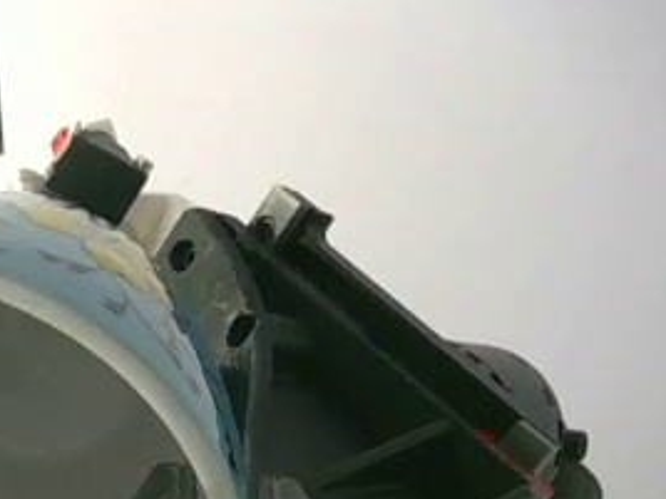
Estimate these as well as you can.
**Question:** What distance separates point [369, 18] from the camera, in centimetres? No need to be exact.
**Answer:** 72

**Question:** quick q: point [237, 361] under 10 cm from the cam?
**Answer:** No

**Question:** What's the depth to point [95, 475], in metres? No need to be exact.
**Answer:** 0.19

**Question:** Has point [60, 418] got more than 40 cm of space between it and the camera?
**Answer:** No

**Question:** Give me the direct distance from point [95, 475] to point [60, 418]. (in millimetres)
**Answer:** 12

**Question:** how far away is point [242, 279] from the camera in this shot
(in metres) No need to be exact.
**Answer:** 0.23

